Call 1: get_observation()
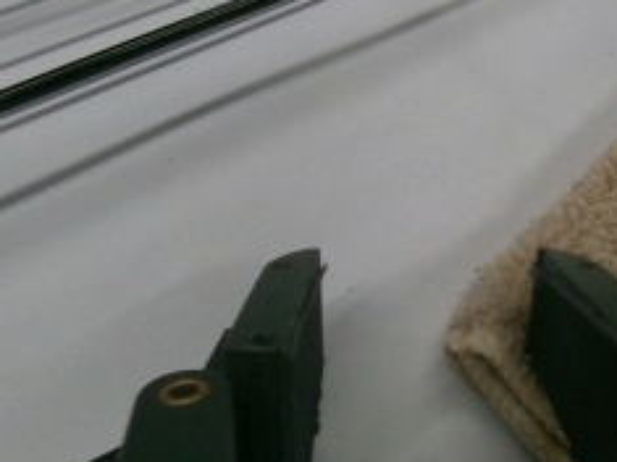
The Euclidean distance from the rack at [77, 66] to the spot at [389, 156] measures 81 mm.
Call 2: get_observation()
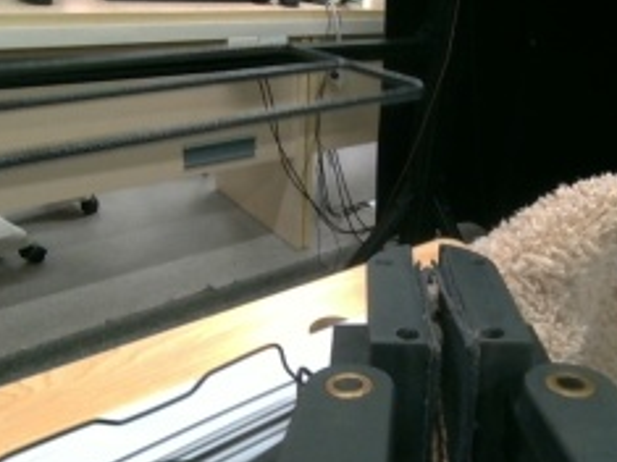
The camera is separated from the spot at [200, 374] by 496 mm.
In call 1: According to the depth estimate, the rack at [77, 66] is 151 mm from the camera.
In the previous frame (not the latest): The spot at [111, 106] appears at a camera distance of 147 mm.
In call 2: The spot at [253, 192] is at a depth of 2043 mm.
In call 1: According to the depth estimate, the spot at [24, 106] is 147 mm from the camera.
